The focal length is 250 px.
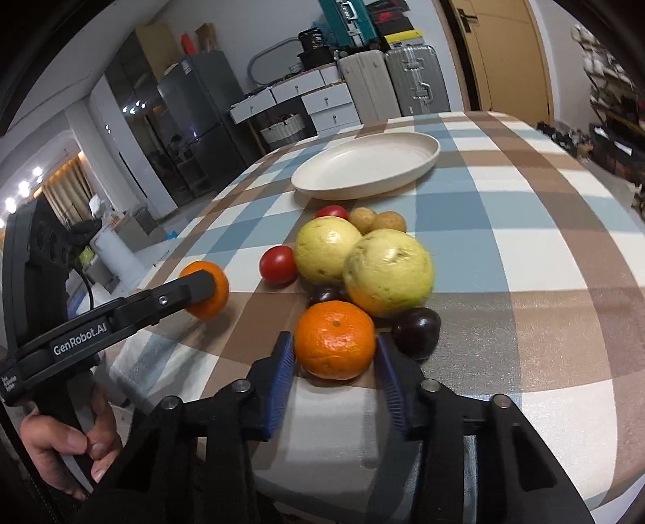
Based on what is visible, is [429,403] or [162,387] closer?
[429,403]

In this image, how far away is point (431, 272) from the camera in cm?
13.9

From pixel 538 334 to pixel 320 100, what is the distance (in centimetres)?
231.1

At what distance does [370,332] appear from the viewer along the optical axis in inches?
5.01

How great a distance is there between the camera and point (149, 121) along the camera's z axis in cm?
221.3

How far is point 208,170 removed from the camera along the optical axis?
8.651ft

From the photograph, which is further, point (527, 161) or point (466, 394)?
point (527, 161)

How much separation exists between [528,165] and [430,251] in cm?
24.0

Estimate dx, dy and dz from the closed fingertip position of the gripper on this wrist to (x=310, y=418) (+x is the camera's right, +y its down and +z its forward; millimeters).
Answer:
(-16, 49, 5)

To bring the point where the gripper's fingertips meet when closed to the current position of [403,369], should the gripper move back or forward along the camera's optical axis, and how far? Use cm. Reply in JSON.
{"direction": "back", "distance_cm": 3.6}

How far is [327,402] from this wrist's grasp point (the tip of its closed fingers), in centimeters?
4.0

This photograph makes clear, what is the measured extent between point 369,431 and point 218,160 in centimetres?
312.3

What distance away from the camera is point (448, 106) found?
59.93 inches

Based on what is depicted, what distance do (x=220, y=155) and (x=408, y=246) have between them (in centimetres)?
300.9

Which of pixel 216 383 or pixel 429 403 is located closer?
pixel 429 403

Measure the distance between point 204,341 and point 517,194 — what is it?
1.188 feet

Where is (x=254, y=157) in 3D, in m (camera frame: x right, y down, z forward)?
(-0.932, -1.423, 2.540)

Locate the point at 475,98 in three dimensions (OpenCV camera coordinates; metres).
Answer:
(1.564, -1.998, 1.848)

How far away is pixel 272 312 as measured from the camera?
8.21 inches

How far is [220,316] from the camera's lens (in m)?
0.230

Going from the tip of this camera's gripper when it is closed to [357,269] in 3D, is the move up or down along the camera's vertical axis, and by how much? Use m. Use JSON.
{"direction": "up", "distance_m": 0.042}

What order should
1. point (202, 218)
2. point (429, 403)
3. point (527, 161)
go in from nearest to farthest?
point (429, 403), point (527, 161), point (202, 218)

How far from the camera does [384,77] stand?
1.467m

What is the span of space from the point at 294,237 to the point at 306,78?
2.185 m

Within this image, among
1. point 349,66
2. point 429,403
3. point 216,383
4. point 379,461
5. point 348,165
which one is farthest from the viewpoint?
point 349,66

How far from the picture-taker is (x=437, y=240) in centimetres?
19.9

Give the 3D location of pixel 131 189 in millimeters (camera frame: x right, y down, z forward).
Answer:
(-3328, -1471, 2847)
